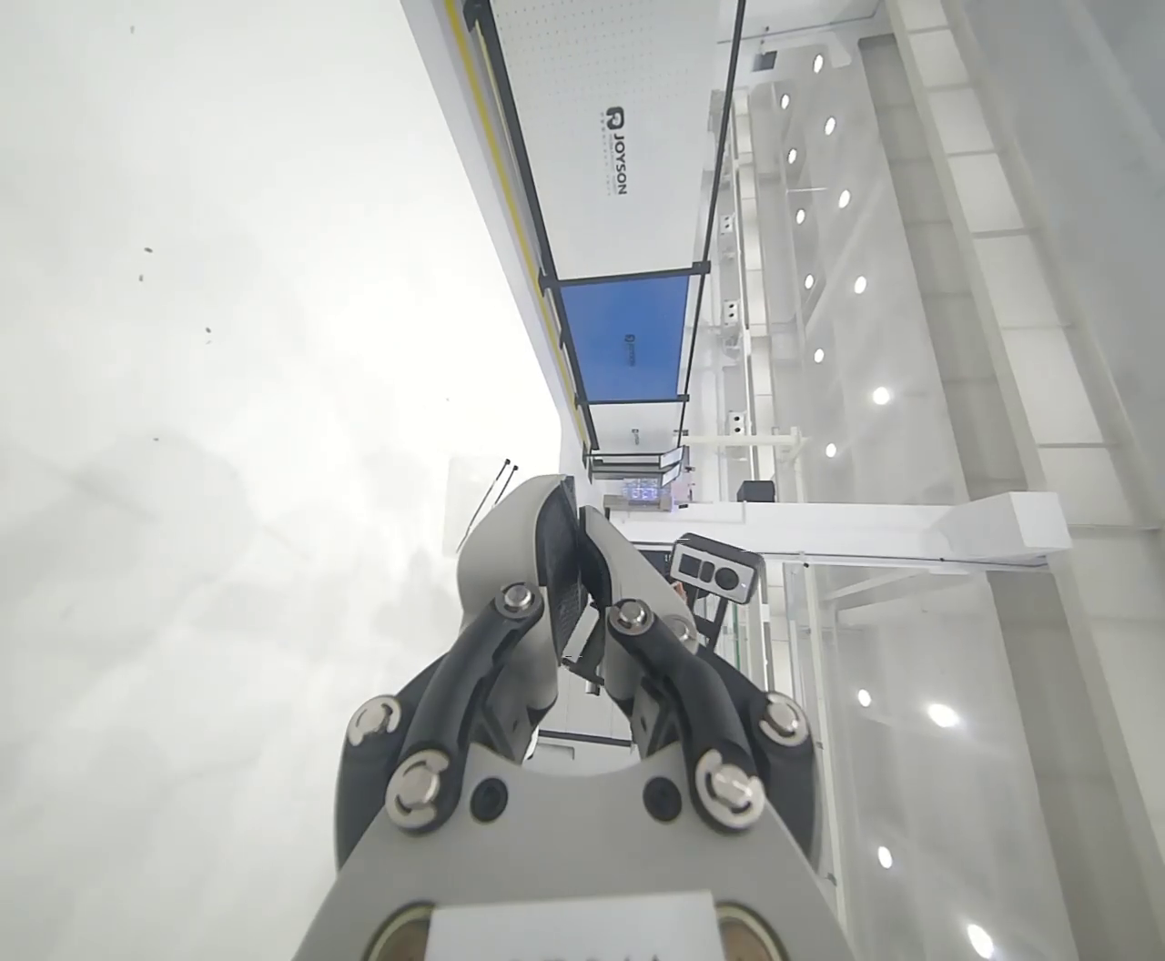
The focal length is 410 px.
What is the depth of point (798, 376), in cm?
464.7
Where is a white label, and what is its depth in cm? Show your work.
Pixel: (649, 925)
Edges: (430, 926), (716, 926)
Size in pixels = 716 − 430 = 286 px
True size ≈ 3.2 cm
Depth = focal length × true size ÷ size in pixels = 410 × 3.2 ÷ 286 = 4.6 cm
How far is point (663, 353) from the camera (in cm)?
274.7
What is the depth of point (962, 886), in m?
2.64
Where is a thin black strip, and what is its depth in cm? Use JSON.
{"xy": [540, 225], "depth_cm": 220.6}
